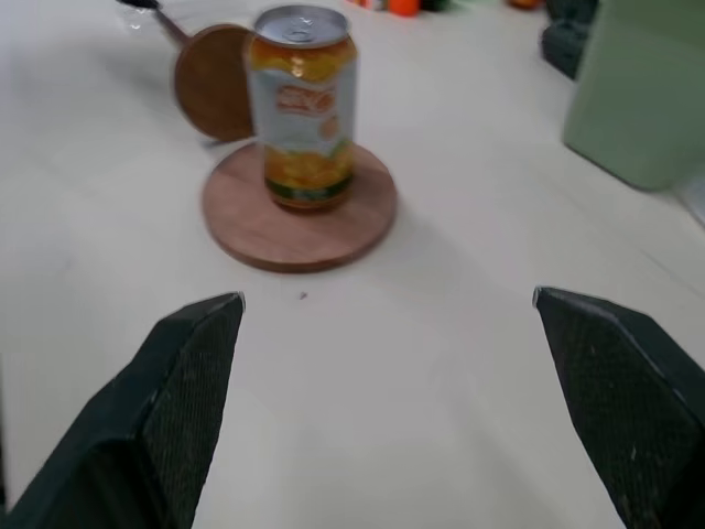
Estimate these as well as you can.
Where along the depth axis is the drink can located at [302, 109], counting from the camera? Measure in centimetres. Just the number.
24.6
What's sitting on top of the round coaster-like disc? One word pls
Can
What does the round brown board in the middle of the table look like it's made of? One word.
Wood
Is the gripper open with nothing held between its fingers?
Yes, the gripper is open and empty.
